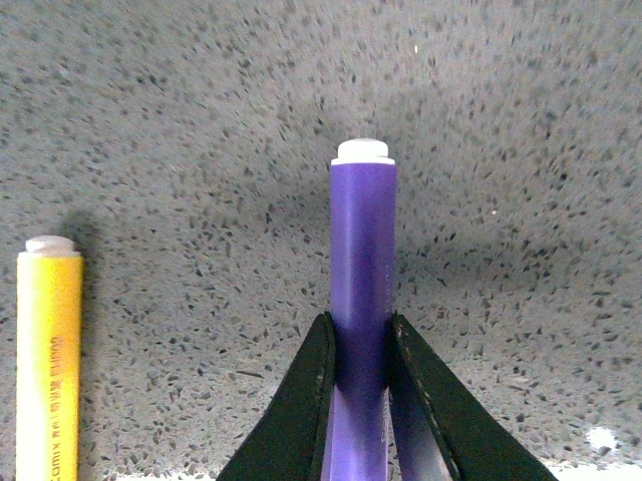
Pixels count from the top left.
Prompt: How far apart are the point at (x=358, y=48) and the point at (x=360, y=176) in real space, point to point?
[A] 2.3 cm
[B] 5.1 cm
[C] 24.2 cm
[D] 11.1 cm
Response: B

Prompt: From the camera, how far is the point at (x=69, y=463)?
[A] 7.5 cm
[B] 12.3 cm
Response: B

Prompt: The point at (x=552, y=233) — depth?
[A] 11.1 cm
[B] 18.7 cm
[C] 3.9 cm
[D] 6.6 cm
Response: A

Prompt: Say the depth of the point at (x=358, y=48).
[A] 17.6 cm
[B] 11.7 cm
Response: B

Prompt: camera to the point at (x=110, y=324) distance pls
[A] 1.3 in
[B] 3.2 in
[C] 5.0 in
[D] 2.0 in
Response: C

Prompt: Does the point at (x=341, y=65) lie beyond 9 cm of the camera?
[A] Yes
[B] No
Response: A

